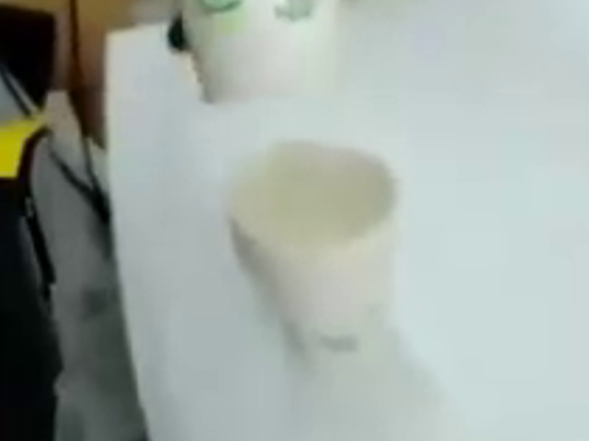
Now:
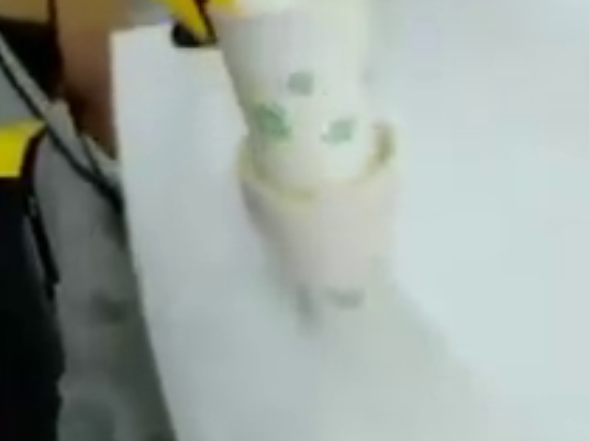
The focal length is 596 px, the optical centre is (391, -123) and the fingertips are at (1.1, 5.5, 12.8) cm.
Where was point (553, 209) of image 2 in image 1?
[553, 239]
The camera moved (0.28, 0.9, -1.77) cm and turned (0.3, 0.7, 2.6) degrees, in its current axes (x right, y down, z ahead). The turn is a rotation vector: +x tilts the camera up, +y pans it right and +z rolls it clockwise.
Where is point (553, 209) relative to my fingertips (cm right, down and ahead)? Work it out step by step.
In image 1: (553, 239)
Lens distortion: too large to triangulate
Depth by eye: about 32.1 cm
Right of the camera: about 10.1 cm
Down from the camera: about 20.7 cm
Offset = (right, down, depth) - fingertips = (10.1, 20.7, 32.1) - (1.1, 5.5, 12.8) = (9.0, 15.2, 19.3) cm
If I closed now, would that point be between the fingertips? no
